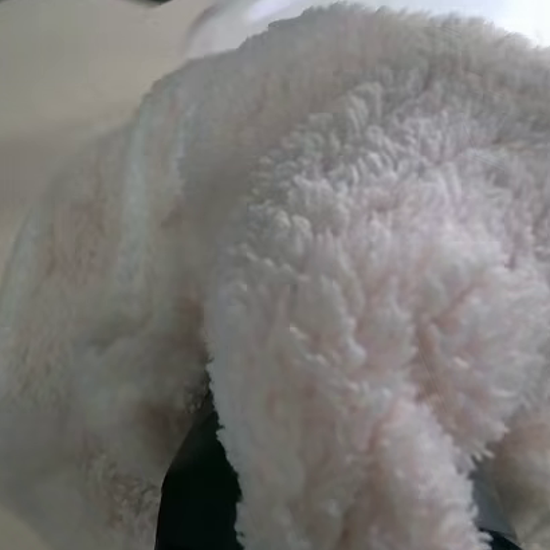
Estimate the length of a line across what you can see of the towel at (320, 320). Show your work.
True size ≈ 6.7 cm
Edges: (243, 545), (427, 16)
Size in pixels = sqrt((427 - 243)^2 + (545 - 16)^2) = 560 px
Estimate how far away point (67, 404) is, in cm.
9.5
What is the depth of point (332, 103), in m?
0.064
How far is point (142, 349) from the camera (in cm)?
9.0
